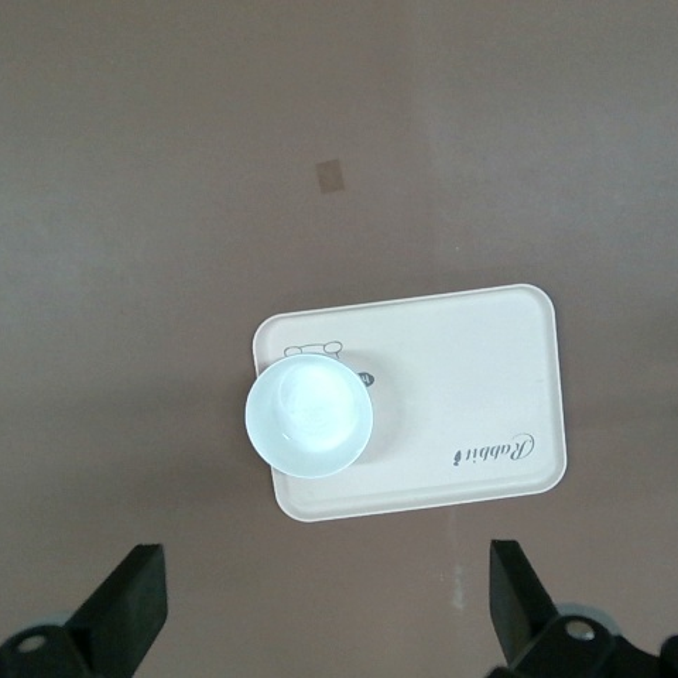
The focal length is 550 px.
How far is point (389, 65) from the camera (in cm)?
52.8
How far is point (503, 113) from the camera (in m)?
0.534
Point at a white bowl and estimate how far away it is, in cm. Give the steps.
Position in the image: (308, 415)
Edge pixels: (246, 416), (372, 416)
Span in pixels = 372 - 246 = 126 px
Real span ~ 11.8 cm
Distance = focal length * real span / span in pixels = 550 * 11.8 / 126 = 51.5 cm
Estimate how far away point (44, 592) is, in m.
0.590
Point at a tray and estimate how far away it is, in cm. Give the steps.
Position in the image: (459, 373)
Edge pixels: (399, 299), (425, 508)
Span in pixels = sqrt((425 - 399)**2 + (508 - 299)**2) = 211 px
Real span ~ 22.2 cm
Distance = focal length * real span / span in pixels = 550 * 22.2 / 211 = 57.9 cm
